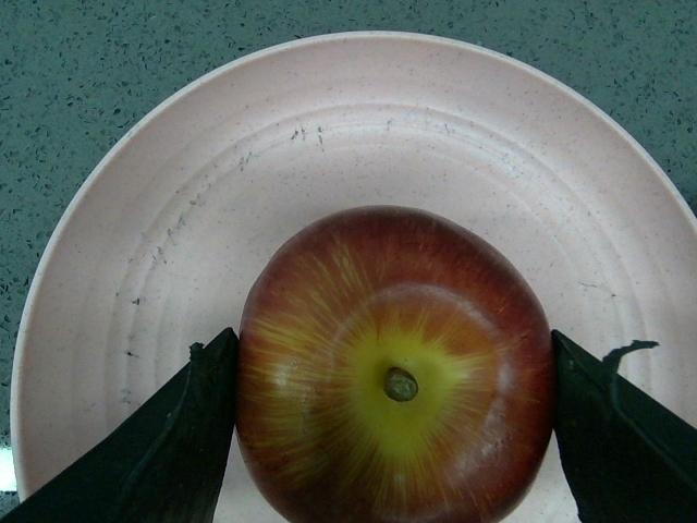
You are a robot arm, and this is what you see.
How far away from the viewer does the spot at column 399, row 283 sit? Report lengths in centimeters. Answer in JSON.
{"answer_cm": 8.5}
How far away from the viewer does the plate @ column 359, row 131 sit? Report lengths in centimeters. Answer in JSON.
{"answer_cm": 16.1}
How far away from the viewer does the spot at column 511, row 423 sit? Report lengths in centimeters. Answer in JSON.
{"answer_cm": 8.3}
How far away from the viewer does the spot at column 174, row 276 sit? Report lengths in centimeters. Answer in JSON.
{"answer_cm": 14.9}
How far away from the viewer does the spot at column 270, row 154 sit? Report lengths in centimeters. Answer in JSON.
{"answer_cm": 15.8}
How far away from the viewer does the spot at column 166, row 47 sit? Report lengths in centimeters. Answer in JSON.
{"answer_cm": 17.8}
